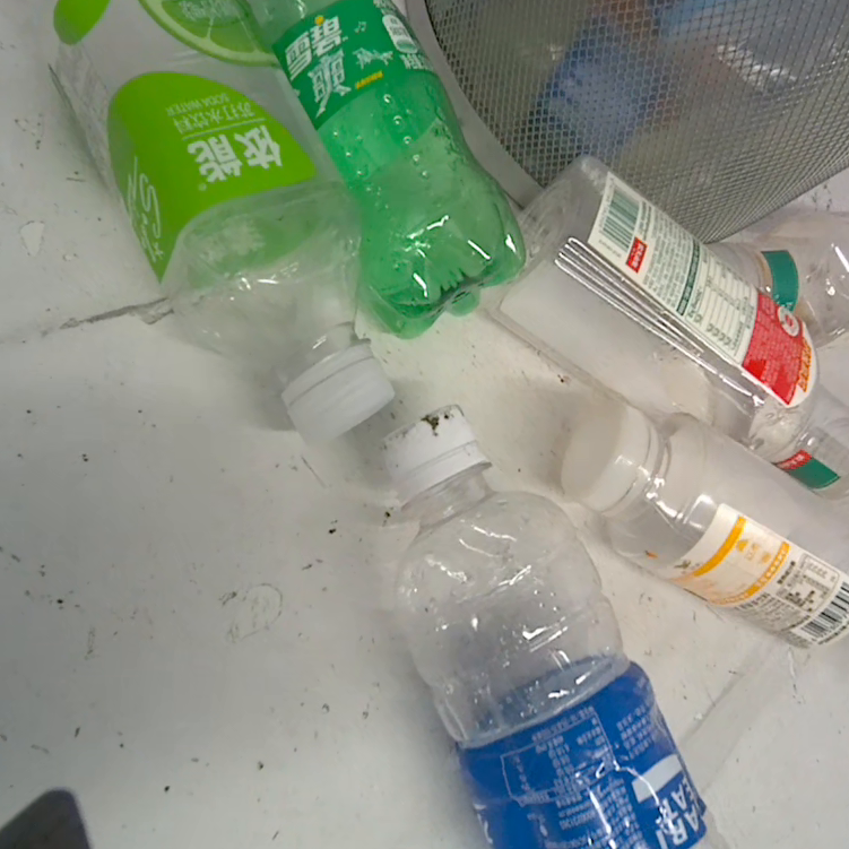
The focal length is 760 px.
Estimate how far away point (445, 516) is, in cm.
24.2
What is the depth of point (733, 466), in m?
0.291
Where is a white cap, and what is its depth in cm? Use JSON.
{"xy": [337, 393], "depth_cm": 23.1}
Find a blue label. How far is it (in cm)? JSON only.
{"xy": [586, 798], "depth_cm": 20.9}
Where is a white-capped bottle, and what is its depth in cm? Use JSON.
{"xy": [707, 516], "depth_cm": 27.6}
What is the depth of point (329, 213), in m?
0.232
